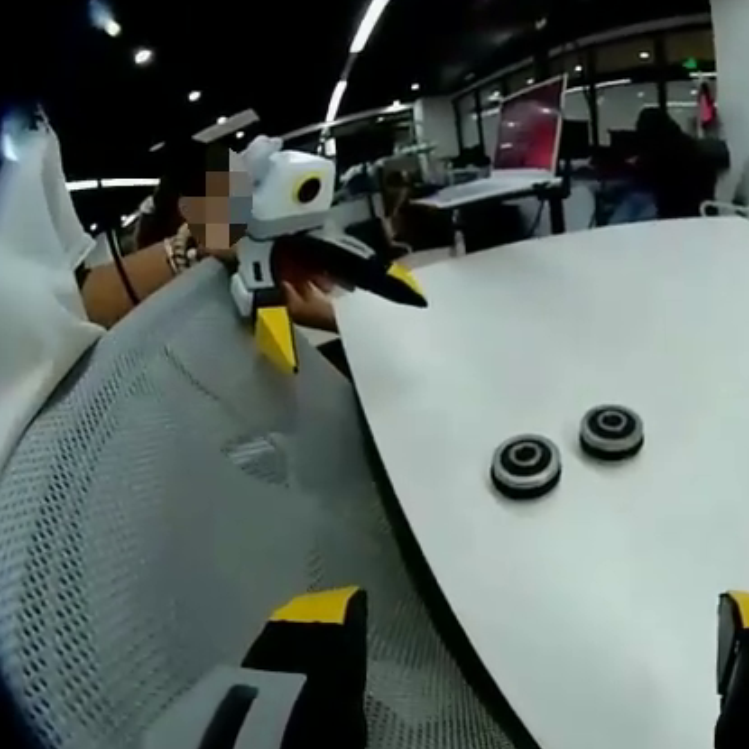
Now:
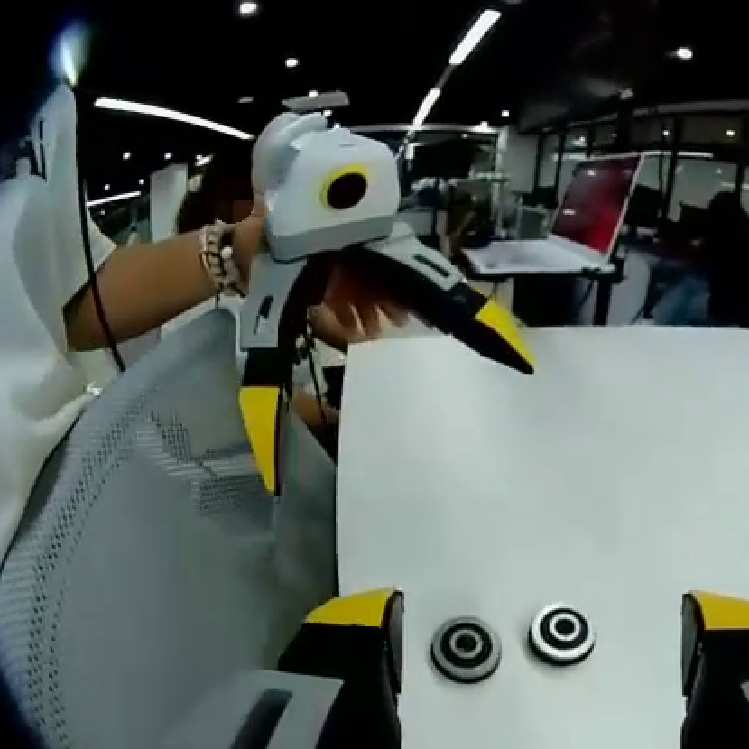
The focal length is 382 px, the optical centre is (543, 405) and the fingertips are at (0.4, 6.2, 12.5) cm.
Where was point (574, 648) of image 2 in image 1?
[626, 438]
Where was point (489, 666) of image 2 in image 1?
[550, 474]
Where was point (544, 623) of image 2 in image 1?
[592, 420]
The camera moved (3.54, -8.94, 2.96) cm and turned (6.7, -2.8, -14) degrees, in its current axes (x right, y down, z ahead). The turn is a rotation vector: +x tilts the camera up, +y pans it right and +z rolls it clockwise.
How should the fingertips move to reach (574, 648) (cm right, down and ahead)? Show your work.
In image 1: (626, 438)
Lens distortion: too large to triangulate
Depth by eye ≈ 20.2 cm
Right of the camera ≈ 2.0 cm
Down from the camera ≈ 15.1 cm
From the fingertips = (right, down, depth) - fingertips = (2.0, 15.1, 20.2) - (0.4, 6.2, 12.5) = (1.6, 8.9, 7.7) cm
Would the fingertips close on that exact spot? no
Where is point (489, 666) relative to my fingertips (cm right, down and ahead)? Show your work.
In image 1: (550, 474)
Lens distortion: too large to triangulate
Depth by eye ≈ 18.6 cm
Right of the camera ≈ -3.1 cm
Down from the camera ≈ 15.4 cm
From the fingertips = (right, down, depth) - fingertips = (-3.1, 15.4, 18.6) - (0.4, 6.2, 12.5) = (-3.5, 9.2, 6.1) cm
Would the fingertips close on that exact spot? no
